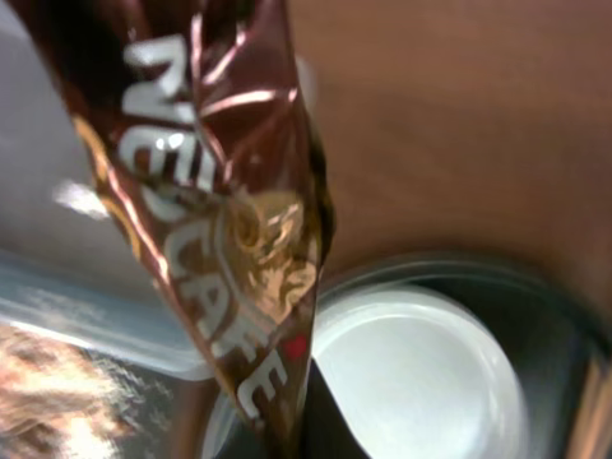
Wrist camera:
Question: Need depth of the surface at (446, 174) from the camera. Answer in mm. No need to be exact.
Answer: Somewhere near 326 mm.

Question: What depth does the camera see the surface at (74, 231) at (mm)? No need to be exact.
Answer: About 309 mm.

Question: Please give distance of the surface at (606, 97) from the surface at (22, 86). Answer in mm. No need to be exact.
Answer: About 454 mm.

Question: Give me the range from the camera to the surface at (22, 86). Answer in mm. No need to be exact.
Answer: Looks like 307 mm.

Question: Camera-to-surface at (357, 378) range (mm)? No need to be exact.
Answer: 320 mm or so.

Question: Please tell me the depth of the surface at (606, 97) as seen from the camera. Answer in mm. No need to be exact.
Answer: I'd estimate 330 mm.

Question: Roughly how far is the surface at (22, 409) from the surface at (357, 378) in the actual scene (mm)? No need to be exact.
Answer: I get 253 mm.

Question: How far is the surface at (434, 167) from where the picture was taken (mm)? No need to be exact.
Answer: I'd estimate 326 mm.

